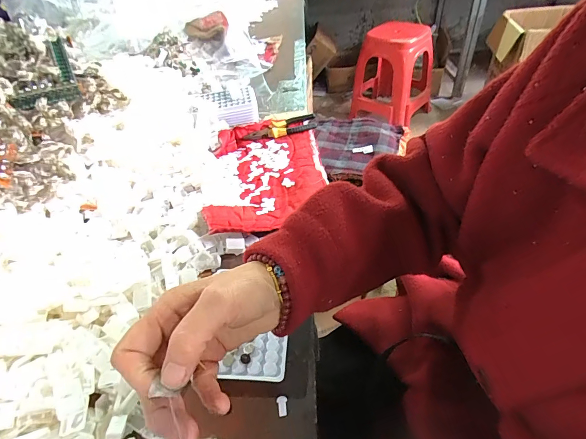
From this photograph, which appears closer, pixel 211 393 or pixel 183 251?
pixel 211 393

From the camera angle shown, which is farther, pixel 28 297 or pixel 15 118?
pixel 15 118

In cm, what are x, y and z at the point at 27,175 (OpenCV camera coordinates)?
(-36.4, -6.0, 47.0)

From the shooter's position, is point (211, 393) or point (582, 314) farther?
point (211, 393)

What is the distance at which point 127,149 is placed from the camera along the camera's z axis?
0.557 m

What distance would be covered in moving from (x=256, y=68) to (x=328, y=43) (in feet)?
5.487

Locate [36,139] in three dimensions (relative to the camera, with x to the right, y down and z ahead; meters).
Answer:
(-0.384, -0.119, 0.515)

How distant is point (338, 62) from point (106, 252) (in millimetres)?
2366

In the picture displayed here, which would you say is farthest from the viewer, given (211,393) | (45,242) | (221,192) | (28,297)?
(221,192)

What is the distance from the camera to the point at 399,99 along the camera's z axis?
6.256 feet

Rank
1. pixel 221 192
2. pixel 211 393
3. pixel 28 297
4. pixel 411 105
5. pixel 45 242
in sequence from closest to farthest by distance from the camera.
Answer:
pixel 211 393
pixel 28 297
pixel 45 242
pixel 221 192
pixel 411 105

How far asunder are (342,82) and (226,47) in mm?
1618

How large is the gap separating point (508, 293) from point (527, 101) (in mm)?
133

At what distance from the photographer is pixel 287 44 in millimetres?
1083

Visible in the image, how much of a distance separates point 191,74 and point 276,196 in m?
0.482

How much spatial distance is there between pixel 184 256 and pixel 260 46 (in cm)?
83.6

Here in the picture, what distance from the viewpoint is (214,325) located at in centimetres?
20.6

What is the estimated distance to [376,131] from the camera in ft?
3.449

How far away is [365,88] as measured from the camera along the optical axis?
2261 mm

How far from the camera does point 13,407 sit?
288 mm

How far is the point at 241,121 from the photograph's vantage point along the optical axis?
670 millimetres

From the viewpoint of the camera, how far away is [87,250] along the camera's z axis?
1.486 feet

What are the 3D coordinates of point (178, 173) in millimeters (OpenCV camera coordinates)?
(-189, -76, 569)
